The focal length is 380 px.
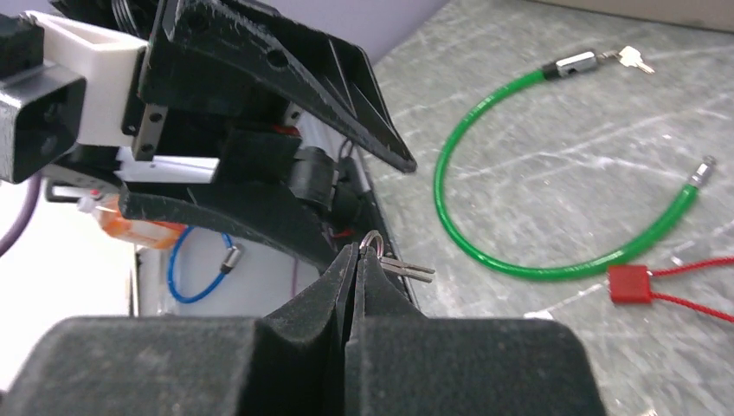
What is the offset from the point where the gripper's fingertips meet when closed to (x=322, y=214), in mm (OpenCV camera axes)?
(-62, -8, 351)

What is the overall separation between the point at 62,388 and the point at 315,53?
18.9 centimetres

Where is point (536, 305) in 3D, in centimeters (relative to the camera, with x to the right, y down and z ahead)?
(17.1, 10.4, 39.2)

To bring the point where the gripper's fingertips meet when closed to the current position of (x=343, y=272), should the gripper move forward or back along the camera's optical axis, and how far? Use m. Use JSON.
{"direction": "back", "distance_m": 0.039}

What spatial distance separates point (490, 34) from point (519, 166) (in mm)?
230

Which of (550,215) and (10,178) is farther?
(550,215)

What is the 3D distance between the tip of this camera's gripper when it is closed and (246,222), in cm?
9.6

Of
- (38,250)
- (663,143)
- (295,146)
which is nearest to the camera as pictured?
(295,146)

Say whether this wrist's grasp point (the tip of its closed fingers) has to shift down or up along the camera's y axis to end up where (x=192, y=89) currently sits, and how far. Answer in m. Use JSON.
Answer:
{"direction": "up", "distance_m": 0.074}

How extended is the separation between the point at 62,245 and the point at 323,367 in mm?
2715

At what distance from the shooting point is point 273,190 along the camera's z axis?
25.0 cm

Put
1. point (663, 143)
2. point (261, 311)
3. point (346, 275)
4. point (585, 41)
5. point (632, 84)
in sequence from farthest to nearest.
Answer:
point (261, 311) > point (585, 41) > point (632, 84) > point (663, 143) > point (346, 275)

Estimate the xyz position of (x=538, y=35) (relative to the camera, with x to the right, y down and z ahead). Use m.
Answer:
(0.225, -0.233, 0.507)

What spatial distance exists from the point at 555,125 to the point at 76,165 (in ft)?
1.51

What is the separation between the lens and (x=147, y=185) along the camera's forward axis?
199 millimetres

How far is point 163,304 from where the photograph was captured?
2.679 ft

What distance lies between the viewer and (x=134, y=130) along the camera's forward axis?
0.19m

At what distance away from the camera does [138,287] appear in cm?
262.6

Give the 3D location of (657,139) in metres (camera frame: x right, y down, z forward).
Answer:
(0.291, -0.069, 0.382)

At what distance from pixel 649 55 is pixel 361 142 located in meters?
0.42

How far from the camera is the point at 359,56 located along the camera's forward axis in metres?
0.21

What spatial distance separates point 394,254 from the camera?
1.702 feet

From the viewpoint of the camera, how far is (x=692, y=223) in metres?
0.34

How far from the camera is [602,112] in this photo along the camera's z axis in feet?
1.39

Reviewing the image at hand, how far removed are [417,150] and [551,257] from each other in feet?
0.80

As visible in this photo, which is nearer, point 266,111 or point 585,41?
point 266,111

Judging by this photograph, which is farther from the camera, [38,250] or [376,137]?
[38,250]
